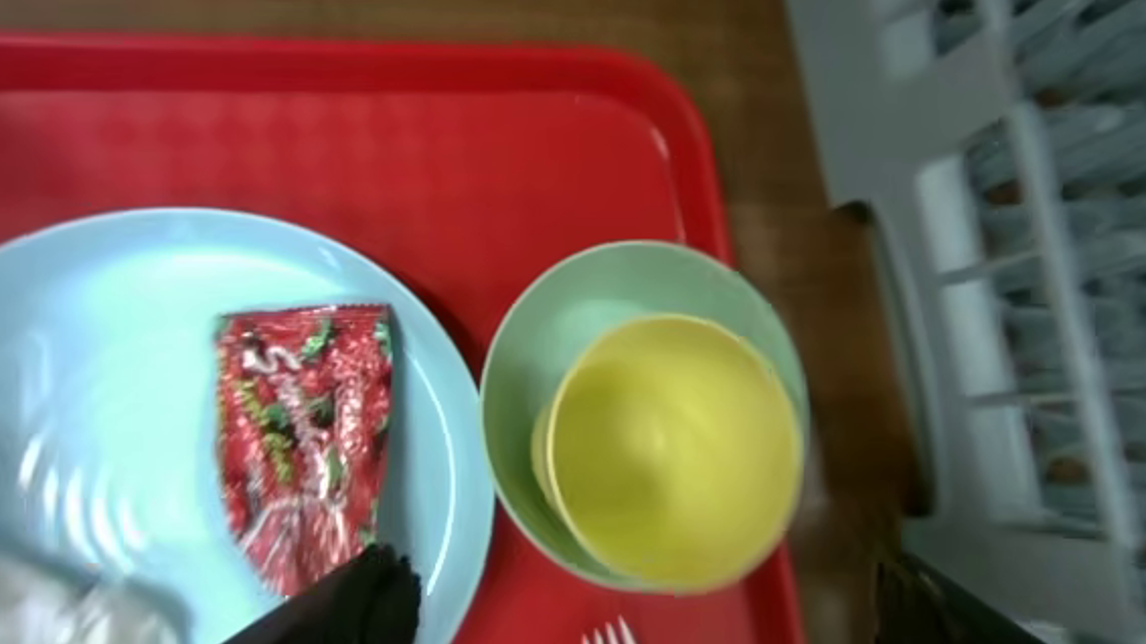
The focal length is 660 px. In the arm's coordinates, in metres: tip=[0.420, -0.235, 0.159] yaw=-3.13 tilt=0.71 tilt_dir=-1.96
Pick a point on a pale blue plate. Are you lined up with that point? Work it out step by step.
Pale blue plate: pixel (116, 365)
Where the gripper would land if lowered straight down: (516, 521)
Gap right in the image: about -0.127 m
Gap up in the image: about 0.048 m
Image right, in the arm's axes = (cos(yaw), sin(yaw)) = (cos(-3.13), sin(-3.13)) = (-1.000, -0.012)
Image up, in the arm's axes = (-sin(yaw), cos(yaw)) = (0.012, -1.000)
Move = gap right * image right + gap up * image up = -0.127 * (-1.000, -0.012) + 0.048 * (0.012, -1.000) = (0.128, -0.046) m
Goal = tip + move = (0.420, -0.235) + (0.128, -0.046) = (0.548, -0.281) m
Length of the move = sqrt(0.128^2 + (-0.046)^2) = 0.136 m
Lined up (within 0.02 m)? 0.136 >= 0.02, so no
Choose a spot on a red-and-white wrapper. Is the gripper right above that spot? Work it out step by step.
Red-and-white wrapper: pixel (298, 446)
Where the gripper would land if lowered straight down: (516, 521)
Gap right in the image: about -0.069 m
Gap up in the image: about 0.023 m
Image right, in the arm's axes = (cos(yaw), sin(yaw)) = (cos(-3.13), sin(-3.13)) = (-1.000, -0.012)
Image up, in the arm's axes = (-sin(yaw), cos(yaw)) = (0.012, -1.000)
Move = gap right * image right + gap up * image up = -0.069 * (-1.000, -0.012) + 0.023 * (0.012, -1.000) = (0.069, -0.022) m
Goal = tip + move = (0.420, -0.235) + (0.069, -0.022) = (0.489, -0.257) m
Length of the move = sqrt(0.069^2 + (-0.022)^2) = 0.072 m
Lined up (within 0.02 m)? 0.072 >= 0.02, so no
